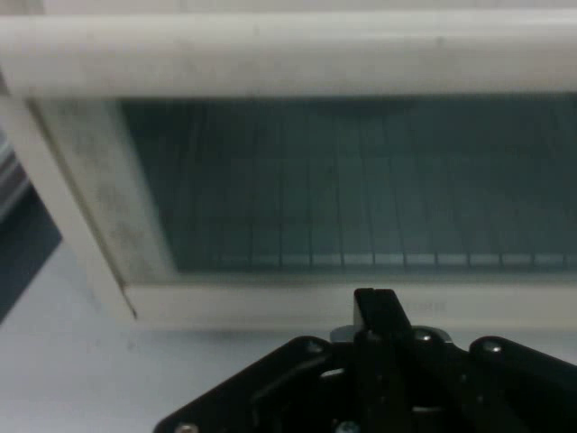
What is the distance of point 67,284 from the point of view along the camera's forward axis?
439mm

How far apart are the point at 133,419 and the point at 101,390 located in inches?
1.35

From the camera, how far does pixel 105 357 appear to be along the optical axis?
397mm

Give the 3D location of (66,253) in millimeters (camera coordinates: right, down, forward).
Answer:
(-186, 32, 459)

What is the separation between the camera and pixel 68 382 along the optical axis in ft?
1.26

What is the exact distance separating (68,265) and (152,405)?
0.484 feet

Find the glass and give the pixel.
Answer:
[361, 179]

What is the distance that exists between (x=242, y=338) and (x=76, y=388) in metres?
0.12

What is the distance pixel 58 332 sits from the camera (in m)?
0.41

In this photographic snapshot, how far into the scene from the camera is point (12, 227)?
0.47m

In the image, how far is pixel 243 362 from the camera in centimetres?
39.2

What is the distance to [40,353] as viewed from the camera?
0.40 metres

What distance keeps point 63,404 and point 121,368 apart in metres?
0.04

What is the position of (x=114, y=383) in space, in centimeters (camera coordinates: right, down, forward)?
(-12.2, 11.7, 38.4)

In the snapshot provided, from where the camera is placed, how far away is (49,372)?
1.283 ft
